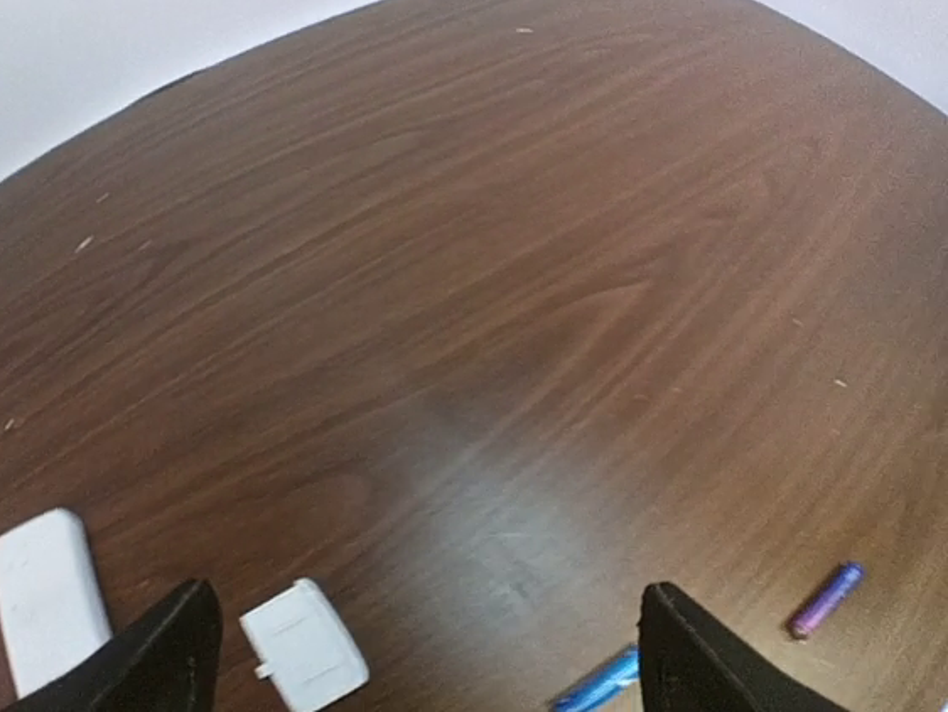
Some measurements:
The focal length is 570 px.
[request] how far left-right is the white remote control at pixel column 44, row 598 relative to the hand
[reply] Left 170 millimetres.
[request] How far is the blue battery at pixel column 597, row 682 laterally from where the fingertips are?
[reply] Right 64 millimetres.
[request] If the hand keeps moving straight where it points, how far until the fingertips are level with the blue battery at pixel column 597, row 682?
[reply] ~44 millimetres.
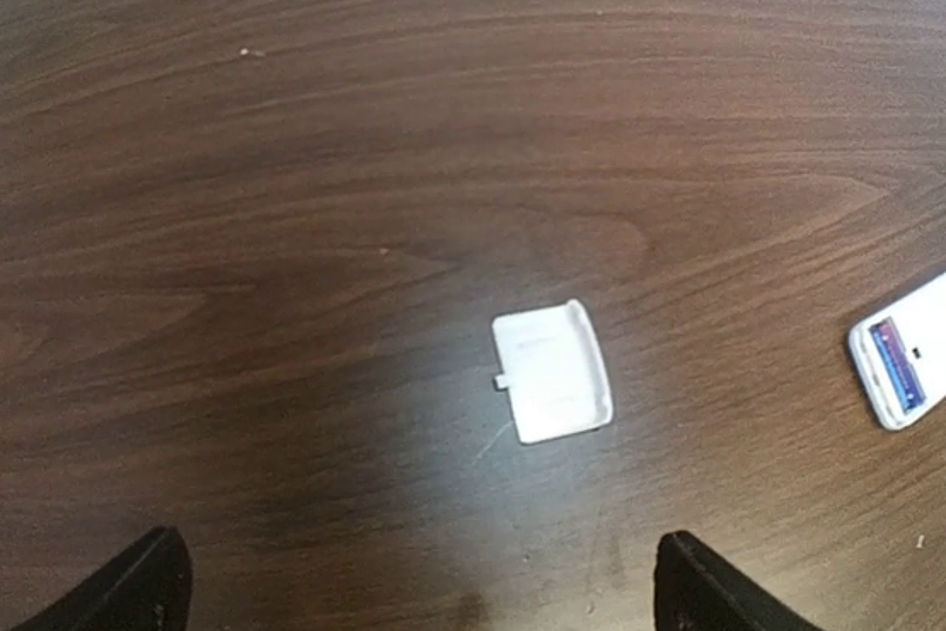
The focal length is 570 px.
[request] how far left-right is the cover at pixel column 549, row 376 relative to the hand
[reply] Right 48 millimetres.
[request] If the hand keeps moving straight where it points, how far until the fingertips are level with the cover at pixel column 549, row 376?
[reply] ~110 millimetres.
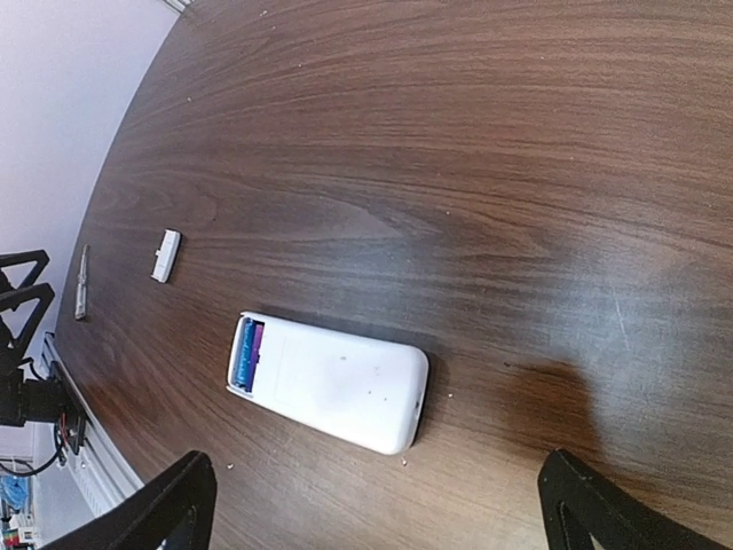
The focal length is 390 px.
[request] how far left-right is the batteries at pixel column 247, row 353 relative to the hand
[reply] Left 81 millimetres.
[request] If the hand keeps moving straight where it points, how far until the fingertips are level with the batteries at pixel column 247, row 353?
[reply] ~132 millimetres.
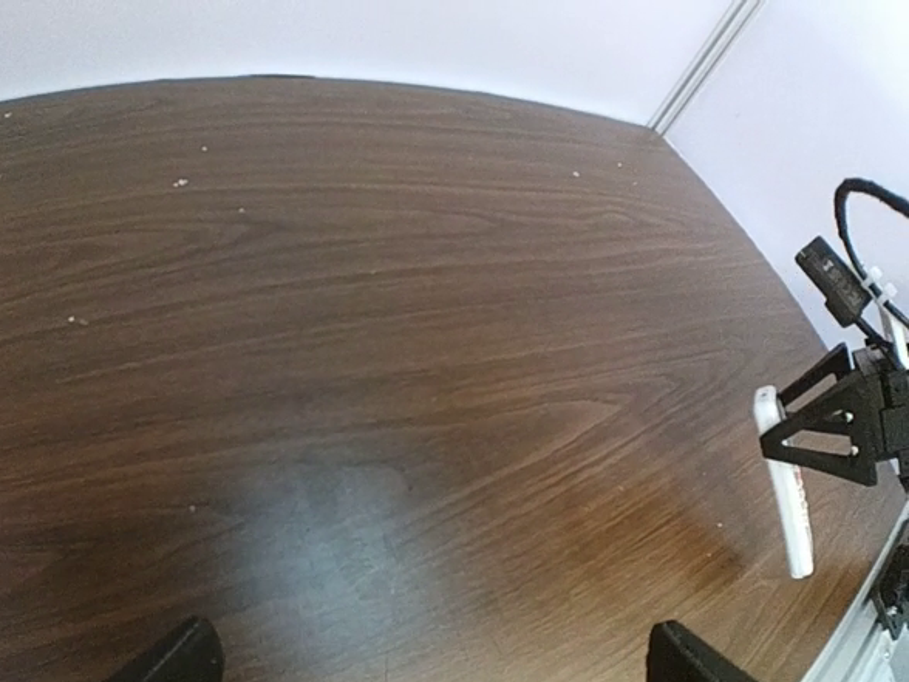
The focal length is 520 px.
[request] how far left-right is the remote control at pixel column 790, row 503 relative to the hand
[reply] Right 234 millimetres.
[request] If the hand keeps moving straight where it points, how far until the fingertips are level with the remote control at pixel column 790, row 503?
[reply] ~160 millimetres.
